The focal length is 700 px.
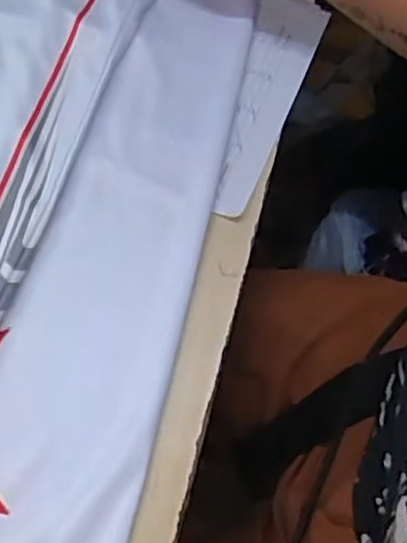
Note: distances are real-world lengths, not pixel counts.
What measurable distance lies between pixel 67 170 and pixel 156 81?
101mm

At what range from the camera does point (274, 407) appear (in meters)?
0.534

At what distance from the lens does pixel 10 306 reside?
1.460ft

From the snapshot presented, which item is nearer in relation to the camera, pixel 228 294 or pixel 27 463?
pixel 27 463

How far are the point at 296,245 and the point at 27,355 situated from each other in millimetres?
845

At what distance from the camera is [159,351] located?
45.4 centimetres

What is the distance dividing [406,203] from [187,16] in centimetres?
45.6

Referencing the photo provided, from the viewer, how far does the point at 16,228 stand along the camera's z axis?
464mm

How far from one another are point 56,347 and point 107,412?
50 mm

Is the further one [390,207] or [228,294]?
[390,207]

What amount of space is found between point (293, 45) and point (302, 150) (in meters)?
0.512

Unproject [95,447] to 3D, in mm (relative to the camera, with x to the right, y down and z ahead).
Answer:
(-62, 101, 430)

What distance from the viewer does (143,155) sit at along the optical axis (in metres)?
0.502

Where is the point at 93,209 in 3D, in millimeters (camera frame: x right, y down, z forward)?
(-74, -42, 479)

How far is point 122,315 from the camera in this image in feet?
1.498

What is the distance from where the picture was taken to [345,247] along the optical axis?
3.020 feet

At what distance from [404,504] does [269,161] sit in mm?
285

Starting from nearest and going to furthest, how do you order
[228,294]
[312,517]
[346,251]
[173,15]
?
[312,517]
[228,294]
[173,15]
[346,251]

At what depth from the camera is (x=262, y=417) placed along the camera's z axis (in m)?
0.538

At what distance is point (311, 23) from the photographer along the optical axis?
56.9 centimetres

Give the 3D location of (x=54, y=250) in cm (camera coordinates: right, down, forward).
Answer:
(-9.5, -1.4, 46.2)

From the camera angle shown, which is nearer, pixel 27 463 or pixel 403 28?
pixel 27 463

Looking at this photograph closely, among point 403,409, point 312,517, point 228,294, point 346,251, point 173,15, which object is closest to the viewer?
point 403,409
